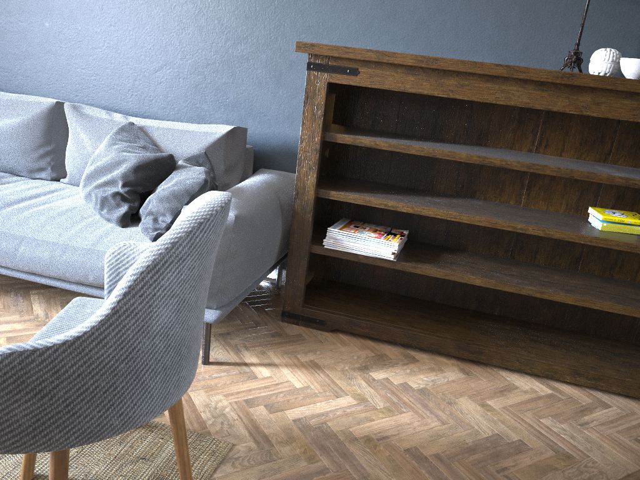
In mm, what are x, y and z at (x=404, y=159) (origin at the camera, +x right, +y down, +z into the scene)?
(381, -404, 2492)

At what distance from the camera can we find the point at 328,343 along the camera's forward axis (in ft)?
7.61

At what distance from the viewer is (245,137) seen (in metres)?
2.51

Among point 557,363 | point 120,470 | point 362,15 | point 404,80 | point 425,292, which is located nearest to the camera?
point 120,470

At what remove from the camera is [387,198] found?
2.26m

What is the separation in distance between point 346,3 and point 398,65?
1.92ft

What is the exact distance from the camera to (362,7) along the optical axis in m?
2.40

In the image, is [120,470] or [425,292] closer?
[120,470]

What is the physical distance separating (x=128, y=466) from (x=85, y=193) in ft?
3.85

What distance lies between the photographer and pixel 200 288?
3.89 feet

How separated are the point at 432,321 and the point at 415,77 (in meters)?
1.04

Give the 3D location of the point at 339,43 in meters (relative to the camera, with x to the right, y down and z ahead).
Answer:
(0.09, -0.92, 2.47)

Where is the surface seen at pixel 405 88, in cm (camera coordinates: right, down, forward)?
(32, -59, 204)

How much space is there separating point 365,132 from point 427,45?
458mm

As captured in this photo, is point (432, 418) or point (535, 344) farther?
point (535, 344)

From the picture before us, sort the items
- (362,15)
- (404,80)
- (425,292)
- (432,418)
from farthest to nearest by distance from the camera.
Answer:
1. (425,292)
2. (362,15)
3. (404,80)
4. (432,418)

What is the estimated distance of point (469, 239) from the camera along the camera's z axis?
252 centimetres

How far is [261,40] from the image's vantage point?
8.39 ft

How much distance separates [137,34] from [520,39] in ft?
5.84

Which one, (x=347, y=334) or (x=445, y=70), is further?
(x=347, y=334)

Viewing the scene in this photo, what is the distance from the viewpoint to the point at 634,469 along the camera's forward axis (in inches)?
69.3

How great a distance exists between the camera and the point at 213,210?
1.11 metres

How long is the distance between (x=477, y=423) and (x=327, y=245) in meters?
0.91
